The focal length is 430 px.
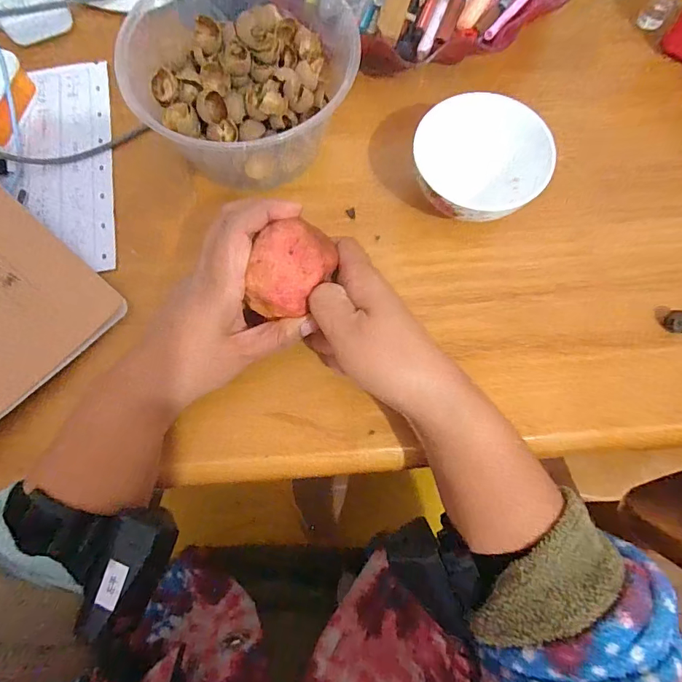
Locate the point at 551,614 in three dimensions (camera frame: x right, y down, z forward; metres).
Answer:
(0.107, 0.141, 0.230)

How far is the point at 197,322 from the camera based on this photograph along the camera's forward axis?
0.258 meters

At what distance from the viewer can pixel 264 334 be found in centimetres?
27.8

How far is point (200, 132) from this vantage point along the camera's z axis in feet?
1.077

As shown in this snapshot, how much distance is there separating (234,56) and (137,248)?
162 mm

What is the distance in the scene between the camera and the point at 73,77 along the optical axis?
38.6 centimetres

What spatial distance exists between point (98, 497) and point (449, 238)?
12.15 inches

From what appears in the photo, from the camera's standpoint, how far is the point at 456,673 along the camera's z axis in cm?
40.9

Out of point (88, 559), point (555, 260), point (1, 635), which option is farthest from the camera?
point (555, 260)

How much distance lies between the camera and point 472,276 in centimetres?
34.4

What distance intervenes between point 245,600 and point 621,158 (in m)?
0.518

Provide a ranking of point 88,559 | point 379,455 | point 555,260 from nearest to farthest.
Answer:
point 88,559 → point 379,455 → point 555,260

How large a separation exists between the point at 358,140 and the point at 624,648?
0.381m

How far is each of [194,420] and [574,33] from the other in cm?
48.6

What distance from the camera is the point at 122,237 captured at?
1.126ft

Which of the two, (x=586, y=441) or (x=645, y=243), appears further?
(x=645, y=243)

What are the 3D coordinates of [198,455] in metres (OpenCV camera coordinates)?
(-0.102, 0.082, 0.303)

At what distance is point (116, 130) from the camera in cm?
37.1

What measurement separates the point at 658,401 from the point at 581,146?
221 mm

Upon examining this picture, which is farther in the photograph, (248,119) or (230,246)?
(248,119)

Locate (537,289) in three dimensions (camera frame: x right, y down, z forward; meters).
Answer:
(0.150, -0.040, 0.345)

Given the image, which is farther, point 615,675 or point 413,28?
point 413,28

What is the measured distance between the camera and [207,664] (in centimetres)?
34.6
